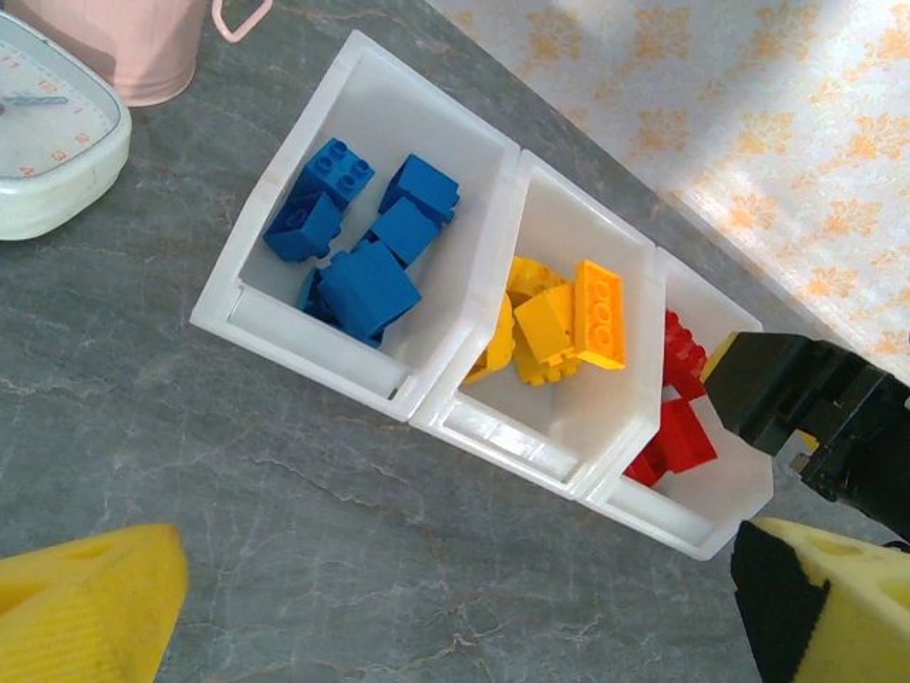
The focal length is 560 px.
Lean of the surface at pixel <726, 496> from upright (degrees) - 1°
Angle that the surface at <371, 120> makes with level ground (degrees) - 90°
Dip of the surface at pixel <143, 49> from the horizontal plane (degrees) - 90°
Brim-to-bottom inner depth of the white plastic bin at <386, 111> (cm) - 7.6 cm
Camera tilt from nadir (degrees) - 39°
